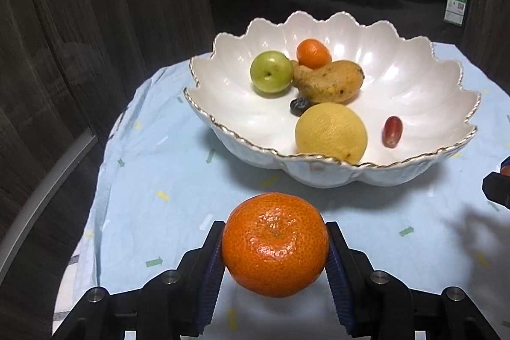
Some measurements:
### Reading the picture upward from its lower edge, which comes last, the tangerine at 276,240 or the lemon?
The lemon

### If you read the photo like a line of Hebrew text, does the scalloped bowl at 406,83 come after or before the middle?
Before

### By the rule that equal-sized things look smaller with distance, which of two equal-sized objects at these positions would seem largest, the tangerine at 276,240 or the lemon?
The tangerine

